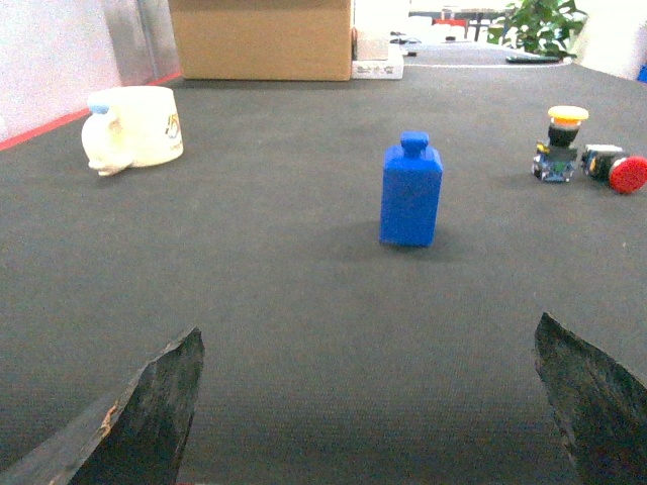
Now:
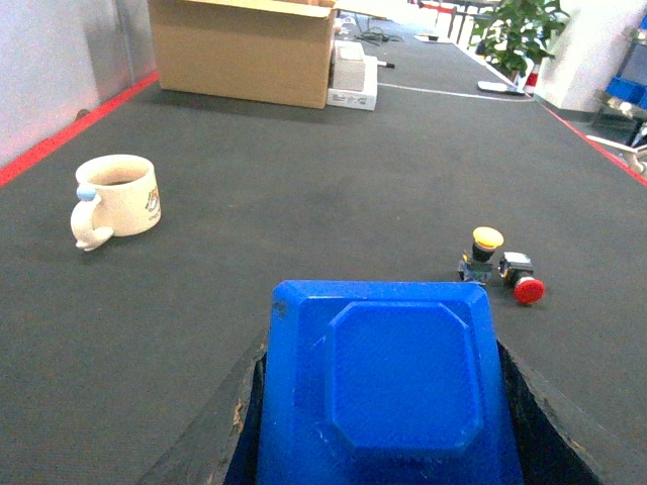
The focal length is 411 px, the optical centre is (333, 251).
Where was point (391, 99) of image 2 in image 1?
[419, 73]
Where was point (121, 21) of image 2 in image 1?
[143, 18]
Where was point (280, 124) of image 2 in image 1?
[306, 92]
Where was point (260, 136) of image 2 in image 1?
[286, 100]
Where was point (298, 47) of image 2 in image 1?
[319, 17]
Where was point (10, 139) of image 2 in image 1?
[31, 109]
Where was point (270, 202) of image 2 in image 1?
[302, 138]
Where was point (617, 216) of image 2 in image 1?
out of view
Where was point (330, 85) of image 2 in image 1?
[353, 58]
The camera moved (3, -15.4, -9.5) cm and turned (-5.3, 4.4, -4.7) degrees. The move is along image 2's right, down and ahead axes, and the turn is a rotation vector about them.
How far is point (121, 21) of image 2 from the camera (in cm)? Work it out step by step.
In image 1: (143, 18)
Lens distortion: small
Without the rotation = (143, 18) rotated by (5.3, -4.4, 4.7) degrees = (113, -64)
Disparity in y = -64 − 21 = -85 px
Pixels from centre = -64 − 251 = -315 px
Depth = (focal length × move down − pixels from centre × move ahead) / disparity = (411 × (-15.4) − (-315) × (-9.5)) / (-85) = (-6329.4 − 2992.5) / (-85) = -9321.9 / (-85) = 109.7 cm
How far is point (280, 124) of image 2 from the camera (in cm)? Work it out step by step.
In image 1: (306, 92)
Lens distortion: small
Without the rotation = (306, 92) rotated by (5.3, -4.4, 4.7) degrees = (288, 42)
Disparity in y = 42 − 124 = -82 px
Pixels from centre = 42 − 251 = -209 px
Depth = (focal length × move down − pixels from centre × move ahead) / disparity = (411 × (-15.4) − (-209) × (-9.5)) / (-82) = (-6329.4 − 1985.5) / (-82) = -8314.9 / (-82) = 101.4 cm
